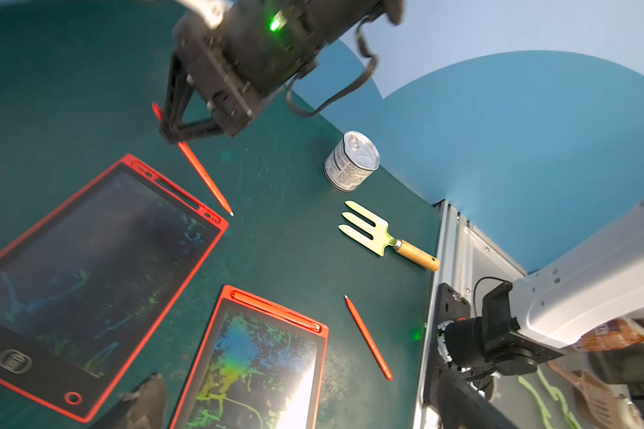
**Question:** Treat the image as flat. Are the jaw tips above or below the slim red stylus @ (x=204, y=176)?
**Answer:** Below.

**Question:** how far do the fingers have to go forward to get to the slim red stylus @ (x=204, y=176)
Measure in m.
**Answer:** Approximately 0.278 meters.

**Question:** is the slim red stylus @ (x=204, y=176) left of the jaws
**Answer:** yes

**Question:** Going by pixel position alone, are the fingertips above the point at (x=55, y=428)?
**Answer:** Yes.

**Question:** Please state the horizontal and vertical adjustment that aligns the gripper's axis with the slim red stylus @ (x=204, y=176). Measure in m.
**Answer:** Left 0.127 meters; down 0.025 meters.

